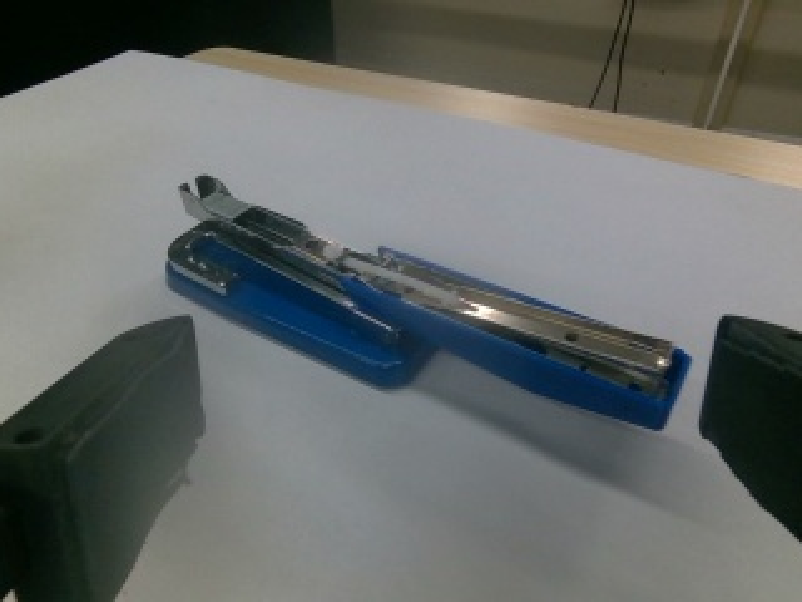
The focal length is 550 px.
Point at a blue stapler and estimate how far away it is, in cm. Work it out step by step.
Location: (367, 309)
Endpoints: (395, 384), (438, 266)
Span in pixels = √((438 − 395)² + (384 − 266)²) = 126 px
Actual span ≈ 4.5 cm
Distance = focal length × actual span ÷ span in pixels = 550 × 4.5 ÷ 126 = 19.6 cm
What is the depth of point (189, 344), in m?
0.087
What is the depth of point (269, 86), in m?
0.437
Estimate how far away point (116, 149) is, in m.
0.368
